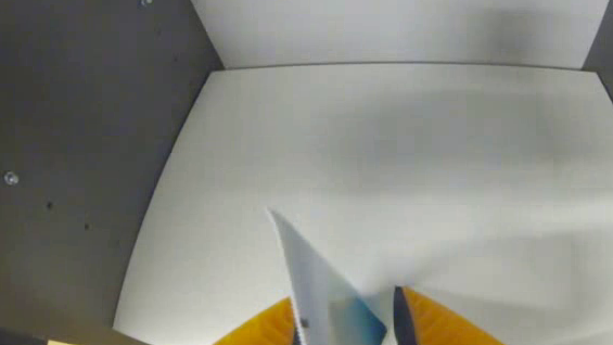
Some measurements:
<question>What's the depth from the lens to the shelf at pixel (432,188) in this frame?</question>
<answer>approx. 19.1 centimeters</answer>
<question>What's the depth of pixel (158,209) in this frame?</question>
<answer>approx. 22.3 centimeters</answer>
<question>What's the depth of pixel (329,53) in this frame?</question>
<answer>approx. 27.8 centimeters</answer>
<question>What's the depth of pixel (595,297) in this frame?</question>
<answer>approx. 13.3 centimeters</answer>
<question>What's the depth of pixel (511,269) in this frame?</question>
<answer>approx. 15.6 centimeters</answer>
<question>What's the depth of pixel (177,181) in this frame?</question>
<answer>approx. 23.2 centimeters</answer>
